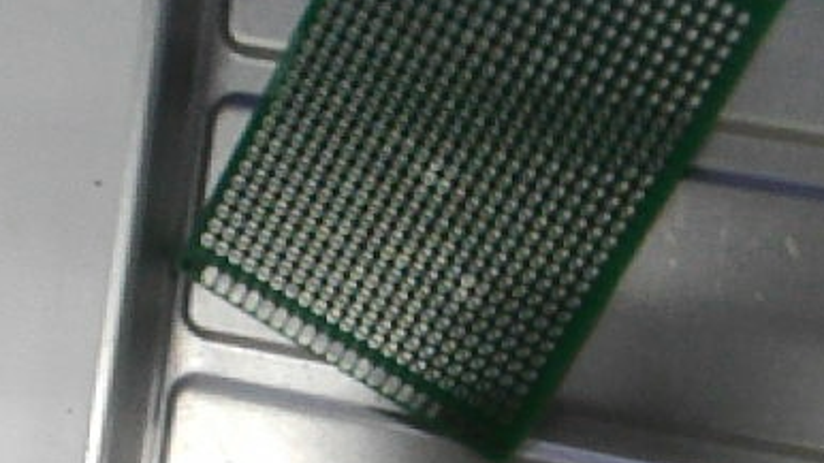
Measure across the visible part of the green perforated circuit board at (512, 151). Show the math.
True size ≈ 6.0 cm
Edges: (296, 32), (648, 226)
Size in the image = √((648 − 296)² + (226 − 32)²) = 402 px
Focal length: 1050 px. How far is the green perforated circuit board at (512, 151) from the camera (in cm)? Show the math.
Distance = focal length × true size / size in the image = 1050 × 6.0 / 402 = 15.7 cm
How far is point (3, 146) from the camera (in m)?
0.173
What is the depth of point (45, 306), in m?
0.174
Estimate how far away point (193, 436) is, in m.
0.170
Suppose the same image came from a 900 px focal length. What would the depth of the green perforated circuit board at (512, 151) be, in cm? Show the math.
Distance = focal length × true size / size in the image = 900 × 6.0 / 402 = 13.4 cm
